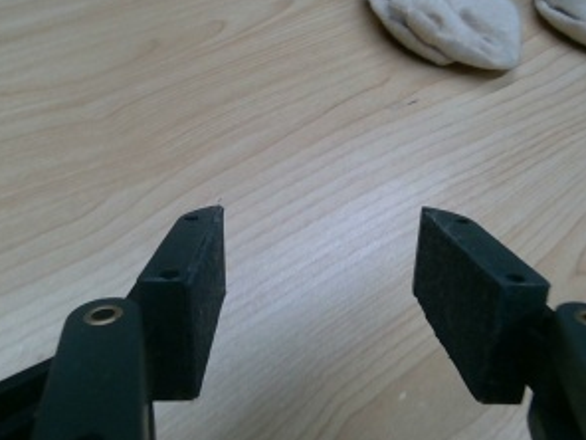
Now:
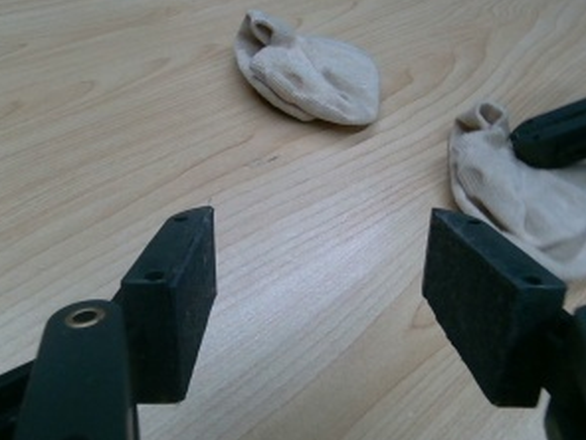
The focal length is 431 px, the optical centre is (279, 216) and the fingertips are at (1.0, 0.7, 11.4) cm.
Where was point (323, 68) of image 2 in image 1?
[461, 9]
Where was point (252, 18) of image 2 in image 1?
out of view
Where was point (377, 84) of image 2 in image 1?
[517, 26]
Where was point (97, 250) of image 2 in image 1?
[256, 183]
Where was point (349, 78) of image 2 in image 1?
[490, 20]
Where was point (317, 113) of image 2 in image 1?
[458, 57]
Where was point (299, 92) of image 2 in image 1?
[442, 33]
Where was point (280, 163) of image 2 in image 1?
[421, 106]
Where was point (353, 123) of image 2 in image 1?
[495, 68]
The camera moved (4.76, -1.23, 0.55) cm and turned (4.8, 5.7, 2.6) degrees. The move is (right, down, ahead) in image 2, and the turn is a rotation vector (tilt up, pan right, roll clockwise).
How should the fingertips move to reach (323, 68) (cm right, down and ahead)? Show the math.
Match in image 1: (461, 9)
Lens distortion: small
Without the rotation = (461, 9) rotated by (-4.8, -5.7, -2.6) degrees = (399, 51)
Disparity in x = 399 - 323 = 76 px
Pixels from centre = 399 - 279 = 120 px
Depth = (focal length * move right - pixels from centre * move ahead) / disparity = (431 * 4.76 - 120 * 0.55) / 76 = (2051.56 - 66) / 76 = 1985.56 / 76 = 26.1 cm
Right of the camera = (x - centre x) * depth / focal length = (323 - 279) * 26.1 / 431 = 2.7 cm
Down from the camera = (y - centre y) * depth / focal length = (68 - 216) * 26.1 / 431 = -9.0 cm
From the fingertips = (right, down, depth) - fingertips = (2.7, -9.0, 26.1) - (1.0, 0.7, 11.4) = (1.7, -9.7, 14.7) cm
Between the fingers? no
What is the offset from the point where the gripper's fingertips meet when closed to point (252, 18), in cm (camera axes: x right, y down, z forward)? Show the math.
Match in image 1: out of view, so can't triangulate
Depth by eye: about 25.4 cm
Right of the camera = (x - centre x) * depth / focal length = (252 - 279) * 25.4 / 431 = -1.6 cm
Down from the camera = (y - centre y) * depth / focal length = (18 - 216) * 25.4 / 431 = -11.7 cm
From the fingertips = (right, down, depth) - fingertips = (-1.6, -11.7, 25.4) - (1.0, 0.7, 11.4) = (-2.6, -12.4, 14.0) cm
Between the fingers? no
